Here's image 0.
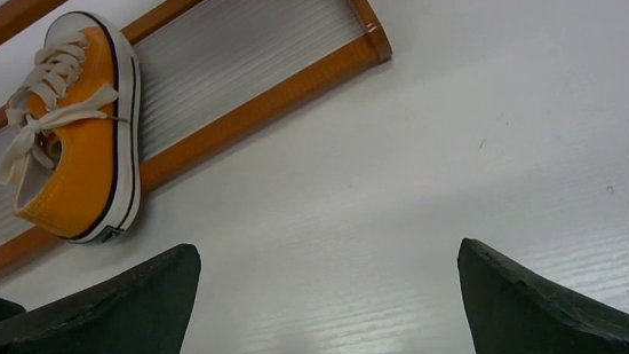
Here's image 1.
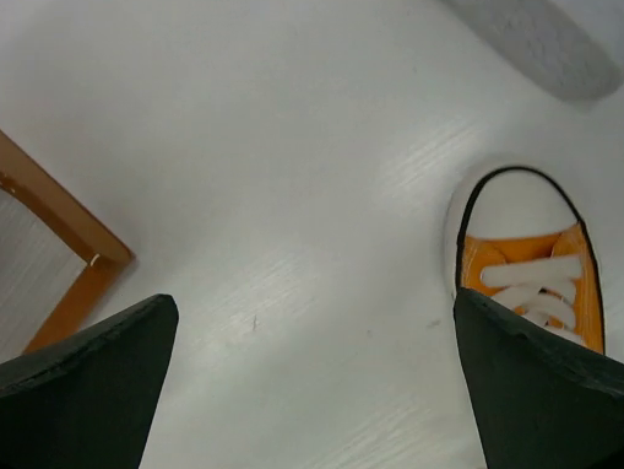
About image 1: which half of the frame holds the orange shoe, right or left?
Right
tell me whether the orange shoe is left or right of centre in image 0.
Left
